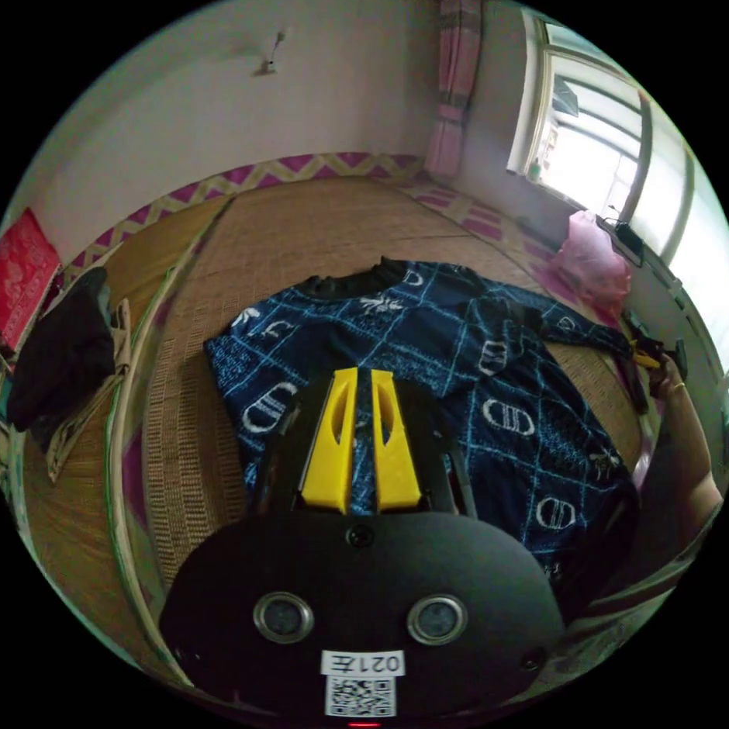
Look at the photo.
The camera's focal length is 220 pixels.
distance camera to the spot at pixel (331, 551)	4 cm
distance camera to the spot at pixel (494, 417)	30 cm
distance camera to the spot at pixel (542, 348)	38 cm
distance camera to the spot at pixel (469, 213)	99 cm
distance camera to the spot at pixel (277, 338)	37 cm
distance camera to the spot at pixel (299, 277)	51 cm
